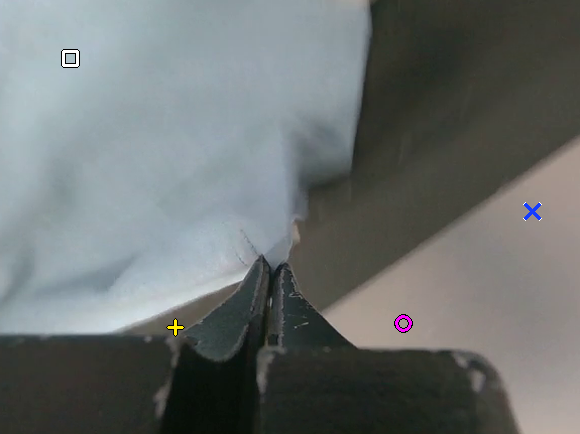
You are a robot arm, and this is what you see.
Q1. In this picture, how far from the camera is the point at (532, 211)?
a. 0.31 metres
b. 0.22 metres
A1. b

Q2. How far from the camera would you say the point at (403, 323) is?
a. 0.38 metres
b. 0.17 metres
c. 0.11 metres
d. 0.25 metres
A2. d

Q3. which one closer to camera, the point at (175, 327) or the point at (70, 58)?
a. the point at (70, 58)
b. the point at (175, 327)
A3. a

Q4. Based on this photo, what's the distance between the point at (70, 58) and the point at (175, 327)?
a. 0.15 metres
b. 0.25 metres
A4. a

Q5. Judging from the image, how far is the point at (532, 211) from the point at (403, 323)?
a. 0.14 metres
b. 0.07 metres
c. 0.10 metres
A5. c

